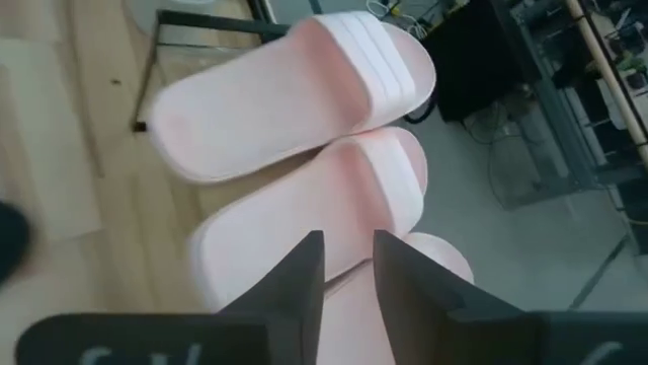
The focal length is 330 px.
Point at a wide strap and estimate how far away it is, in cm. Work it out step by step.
Pixel: (379, 143)
Opposite edges: (372, 132), (414, 225)
Apparent size = sqrt((414 - 372)^2 + (225 - 132)^2) = 102 px
Physical size: about 8.4 cm
Distance = focal length * physical size / apparent size = 330 * 8.4 / 102 = 27.2 cm
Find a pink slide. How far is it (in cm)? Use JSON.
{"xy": [334, 80], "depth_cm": 27.8}
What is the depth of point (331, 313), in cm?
22.6
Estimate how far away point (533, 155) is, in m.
2.51
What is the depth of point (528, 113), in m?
2.49
